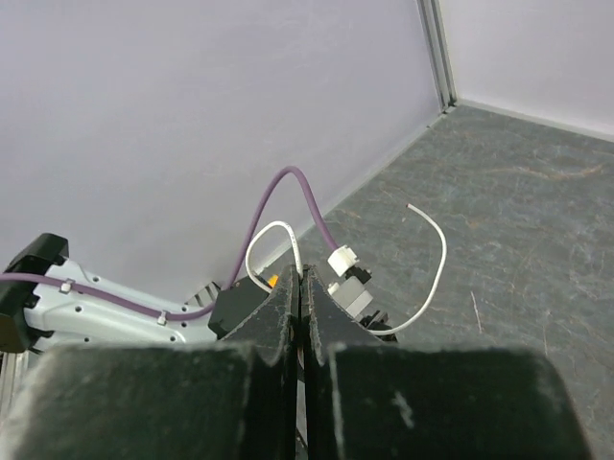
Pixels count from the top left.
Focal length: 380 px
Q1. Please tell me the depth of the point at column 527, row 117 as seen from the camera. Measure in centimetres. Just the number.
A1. 75.4

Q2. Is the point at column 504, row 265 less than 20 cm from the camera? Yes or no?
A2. no

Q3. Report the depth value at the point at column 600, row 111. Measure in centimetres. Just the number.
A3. 64.8

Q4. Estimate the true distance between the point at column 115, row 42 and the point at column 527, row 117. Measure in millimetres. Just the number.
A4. 762

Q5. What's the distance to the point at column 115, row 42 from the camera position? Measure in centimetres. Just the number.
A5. 55.4

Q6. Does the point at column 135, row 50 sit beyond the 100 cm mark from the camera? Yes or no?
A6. no

